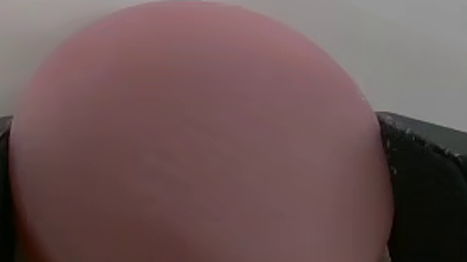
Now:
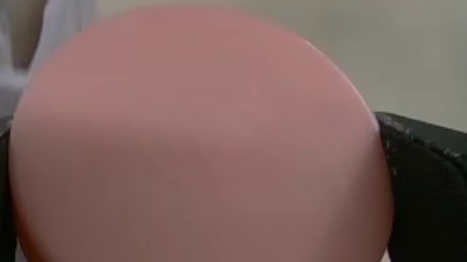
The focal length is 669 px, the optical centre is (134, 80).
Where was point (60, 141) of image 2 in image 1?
moved
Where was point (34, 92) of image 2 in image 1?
moved
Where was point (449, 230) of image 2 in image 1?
on the gripper
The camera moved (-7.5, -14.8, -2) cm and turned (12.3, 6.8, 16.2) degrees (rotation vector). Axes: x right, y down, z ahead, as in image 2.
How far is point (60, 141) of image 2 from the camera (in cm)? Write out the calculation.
In image 1: it moved, so can't triangulate
Estimated depth: about 9.2 cm
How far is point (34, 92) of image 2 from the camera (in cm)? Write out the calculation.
In image 1: it moved, so can't triangulate
Estimated depth: about 9.7 cm
